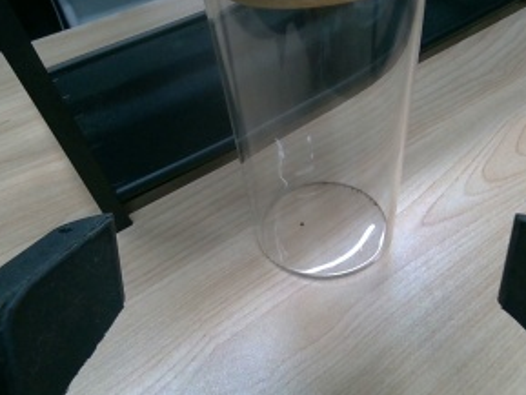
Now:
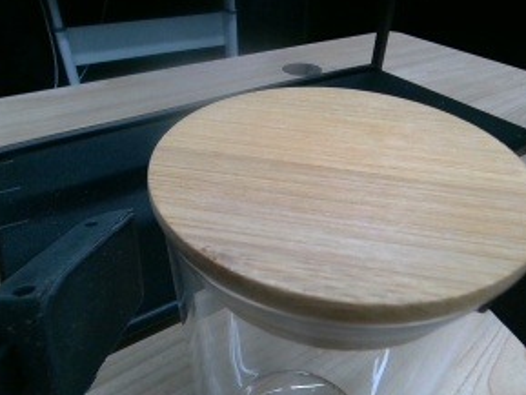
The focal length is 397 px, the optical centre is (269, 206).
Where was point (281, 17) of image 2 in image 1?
out of view
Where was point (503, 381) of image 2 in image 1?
[495, 168]
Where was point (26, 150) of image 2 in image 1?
[66, 69]
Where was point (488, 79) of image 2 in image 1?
out of view
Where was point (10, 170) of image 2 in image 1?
[57, 85]
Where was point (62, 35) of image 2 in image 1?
[65, 0]
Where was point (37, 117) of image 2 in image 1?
[66, 50]
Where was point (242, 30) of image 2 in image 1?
out of view
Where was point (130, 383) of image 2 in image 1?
[189, 207]
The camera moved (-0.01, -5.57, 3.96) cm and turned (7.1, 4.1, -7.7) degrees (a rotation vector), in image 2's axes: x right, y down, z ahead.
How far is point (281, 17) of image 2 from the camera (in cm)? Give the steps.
Match in image 1: out of view, so can't triangulate
Estimated depth ≈ 227.2 cm
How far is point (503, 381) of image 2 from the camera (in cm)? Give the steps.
Match in image 1: (495, 168)
Lens distortion: small
With the camera's turn undone = (495, 168) rotated by (-7.1, -4.1, 7.7) degrees = (459, 245)
Disparity in y = 245 - 381 = -136 px
Pixels from centre = 245 - 206 = 39 px
Depth = (focal length * move down - pixels from centre * move ahead) / disparity = (397 * (-5.57) - 39 * 3.96) / (-136) = (-2211.29 - 154.44) / (-136) = -2365.73 / (-136) = 17.4 cm
